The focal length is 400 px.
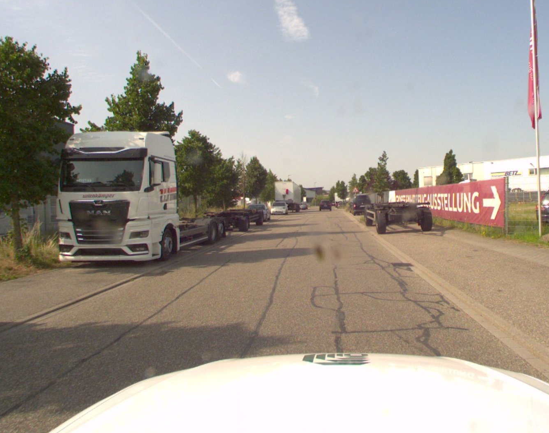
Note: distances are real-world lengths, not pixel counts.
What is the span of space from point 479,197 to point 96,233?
1325cm

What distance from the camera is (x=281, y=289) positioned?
23.8 feet

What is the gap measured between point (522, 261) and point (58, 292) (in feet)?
31.3

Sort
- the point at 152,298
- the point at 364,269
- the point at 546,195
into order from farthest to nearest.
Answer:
the point at 546,195, the point at 364,269, the point at 152,298

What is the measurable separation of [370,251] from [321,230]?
914cm

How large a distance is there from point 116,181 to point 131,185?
52 centimetres

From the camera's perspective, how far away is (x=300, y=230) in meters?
21.3

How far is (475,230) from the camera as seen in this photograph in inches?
589

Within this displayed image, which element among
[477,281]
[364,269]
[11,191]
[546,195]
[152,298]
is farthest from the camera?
[546,195]

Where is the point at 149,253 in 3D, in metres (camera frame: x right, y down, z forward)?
(-3.18, 0.95, 11.10)

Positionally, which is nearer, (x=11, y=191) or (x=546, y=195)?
(x=11, y=191)

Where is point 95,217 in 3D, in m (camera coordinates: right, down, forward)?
(-4.47, 0.02, 11.01)

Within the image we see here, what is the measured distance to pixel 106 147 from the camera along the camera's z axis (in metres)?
11.2

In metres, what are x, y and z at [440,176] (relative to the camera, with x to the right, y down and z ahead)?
(28.55, -6.80, 64.67)

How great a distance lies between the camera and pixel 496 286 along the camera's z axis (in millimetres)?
6280

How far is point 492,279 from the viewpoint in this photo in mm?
6894

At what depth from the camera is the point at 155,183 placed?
11223mm

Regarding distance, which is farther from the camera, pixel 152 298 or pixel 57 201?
pixel 57 201

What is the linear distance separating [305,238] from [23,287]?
10.1m

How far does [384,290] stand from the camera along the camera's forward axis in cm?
678

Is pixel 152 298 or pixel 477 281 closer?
pixel 477 281

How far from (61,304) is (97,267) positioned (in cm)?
418

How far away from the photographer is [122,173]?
11154 millimetres
